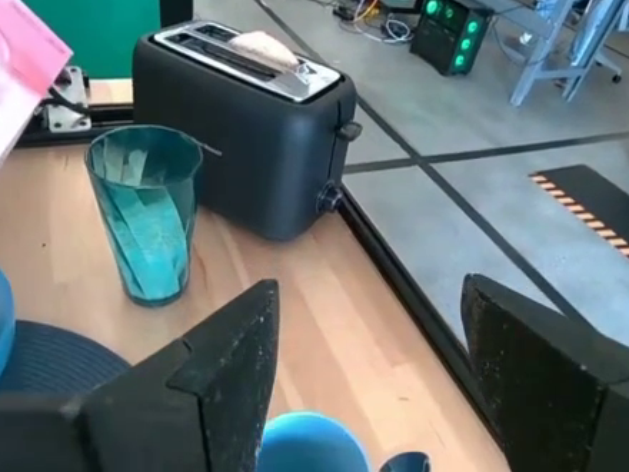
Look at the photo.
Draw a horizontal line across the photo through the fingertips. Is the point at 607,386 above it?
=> No.
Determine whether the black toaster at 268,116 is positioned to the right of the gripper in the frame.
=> No.
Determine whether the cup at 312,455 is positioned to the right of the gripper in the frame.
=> No.
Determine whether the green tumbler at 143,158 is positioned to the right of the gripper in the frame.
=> No.
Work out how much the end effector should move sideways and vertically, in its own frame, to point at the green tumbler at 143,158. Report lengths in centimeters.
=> Left by 16.6 centimeters, down by 3.3 centimeters.
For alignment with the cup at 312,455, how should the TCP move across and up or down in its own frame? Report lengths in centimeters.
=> Left by 1.5 centimeters, down by 19.1 centimeters.
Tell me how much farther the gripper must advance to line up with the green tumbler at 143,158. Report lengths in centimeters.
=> Roughly 30.9 centimeters.
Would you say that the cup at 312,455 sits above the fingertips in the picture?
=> No.
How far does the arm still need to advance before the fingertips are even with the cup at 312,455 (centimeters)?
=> Roughly 13.4 centimeters.
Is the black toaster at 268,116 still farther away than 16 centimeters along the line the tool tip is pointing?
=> Yes.
